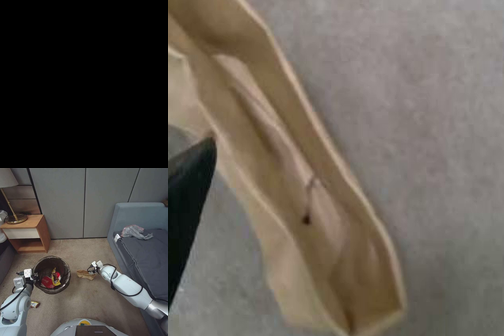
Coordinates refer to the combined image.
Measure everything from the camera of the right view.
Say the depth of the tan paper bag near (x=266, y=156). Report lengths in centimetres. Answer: 24.9 cm
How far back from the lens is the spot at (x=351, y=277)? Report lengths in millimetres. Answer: 250 mm
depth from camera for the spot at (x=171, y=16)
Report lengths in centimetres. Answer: 24.1 cm
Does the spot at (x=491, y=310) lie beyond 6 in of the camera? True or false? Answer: true
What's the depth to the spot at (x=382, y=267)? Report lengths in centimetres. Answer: 23.7 cm
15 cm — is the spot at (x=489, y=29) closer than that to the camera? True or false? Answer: false
